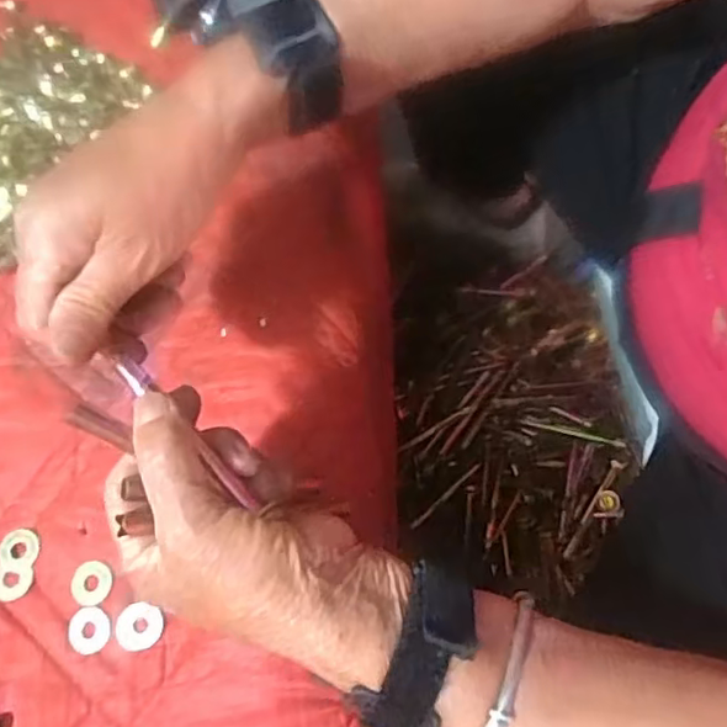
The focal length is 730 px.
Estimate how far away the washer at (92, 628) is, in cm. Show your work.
Edge pixels: (88, 606), (88, 655)
True span ≈ 2.5 cm
Span in the image = 655 - 606 = 49 px
Depth = focal length × true span / span in the image = 730 × 2.5 / 49 = 37.2 cm
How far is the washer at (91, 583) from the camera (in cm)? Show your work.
Edge pixels: (91, 560), (91, 606)
True span ≈ 2.4 cm
Span in the image = 606 - 560 = 46 px
Depth = focal length × true span / span in the image = 730 × 2.4 / 46 = 38.1 cm
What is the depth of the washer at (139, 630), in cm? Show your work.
Edge pixels: (114, 627), (164, 627)
True span ≈ 2.5 cm
Span in the image = 164 - 114 = 50 px
Depth = focal length × true span / span in the image = 730 × 2.5 / 50 = 36.5 cm
